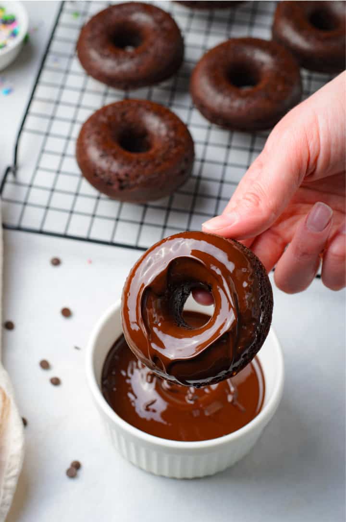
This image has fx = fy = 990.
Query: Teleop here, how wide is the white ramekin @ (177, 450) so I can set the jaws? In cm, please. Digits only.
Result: 9.0
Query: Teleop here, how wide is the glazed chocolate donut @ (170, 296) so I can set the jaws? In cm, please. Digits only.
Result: 6.6
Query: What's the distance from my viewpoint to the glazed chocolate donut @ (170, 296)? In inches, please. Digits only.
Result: 17.2
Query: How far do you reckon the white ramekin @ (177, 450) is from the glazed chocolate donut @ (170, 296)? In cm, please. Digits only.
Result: 9.2
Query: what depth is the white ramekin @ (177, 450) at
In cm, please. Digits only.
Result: 48.8
